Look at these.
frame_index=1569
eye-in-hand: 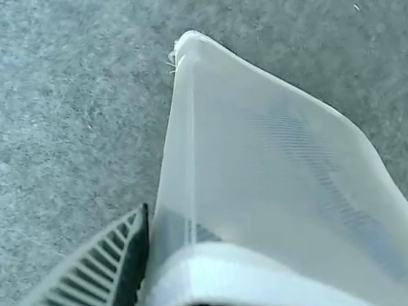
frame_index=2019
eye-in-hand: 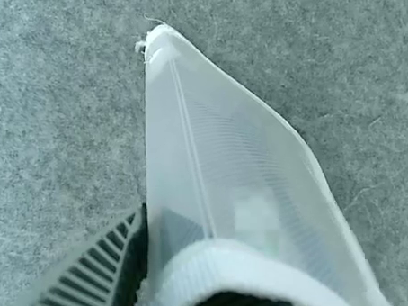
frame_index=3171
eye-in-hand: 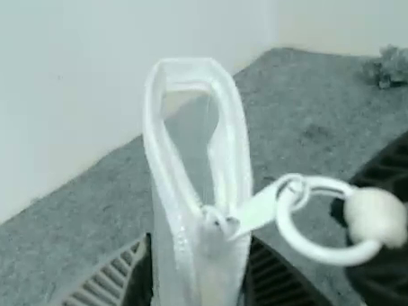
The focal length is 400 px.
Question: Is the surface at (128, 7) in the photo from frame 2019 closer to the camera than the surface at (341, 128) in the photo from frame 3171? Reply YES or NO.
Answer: YES.

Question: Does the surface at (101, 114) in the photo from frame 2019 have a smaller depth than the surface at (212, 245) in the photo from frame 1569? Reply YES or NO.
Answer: NO.

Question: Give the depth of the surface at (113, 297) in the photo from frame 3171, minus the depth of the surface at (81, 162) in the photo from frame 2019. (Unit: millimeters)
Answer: -156 mm.

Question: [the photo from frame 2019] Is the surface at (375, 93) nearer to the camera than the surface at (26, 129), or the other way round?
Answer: The surface at (26, 129).

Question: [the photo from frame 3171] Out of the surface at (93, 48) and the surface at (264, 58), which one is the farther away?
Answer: The surface at (264, 58).

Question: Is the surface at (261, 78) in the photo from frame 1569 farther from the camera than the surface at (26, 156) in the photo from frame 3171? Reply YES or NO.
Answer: NO.

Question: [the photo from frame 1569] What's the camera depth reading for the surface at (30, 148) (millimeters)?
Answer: Roughly 237 mm.

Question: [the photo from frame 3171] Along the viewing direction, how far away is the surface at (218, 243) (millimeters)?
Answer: Roughly 111 mm.

